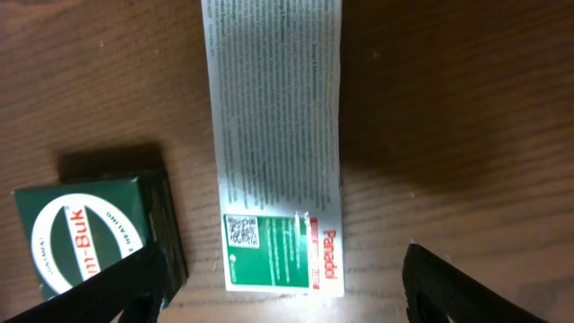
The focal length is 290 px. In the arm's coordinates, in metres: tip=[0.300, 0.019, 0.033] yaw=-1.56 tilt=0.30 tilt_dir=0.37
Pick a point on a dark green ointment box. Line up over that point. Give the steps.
Dark green ointment box: at (92, 220)
Going straight down, the gripper lands at: (290, 238)
Offset right in the image ≈ -0.086 m
Offset up in the image ≈ 0.004 m
Image right, in the arm's axes = (cos(yaw), sin(yaw)) = (cos(-1.56), sin(-1.56)) = (0.011, -1.000)
Image up, in the arm's axes = (-sin(yaw), cos(yaw)) = (1.000, 0.011)
Move = offset right × image right + offset up × image up = -0.086 × (0.011, -1.000) + 0.004 × (1.000, 0.011) = (0.003, 0.086) m
New position = tip + move = (0.300, 0.019) + (0.003, 0.086) = (0.303, 0.105) m
Length of the move = √(0.003² + 0.086²) = 0.086 m
Lined up before moving (within 0.02 m)? 0.086 ≥ 0.02, so no
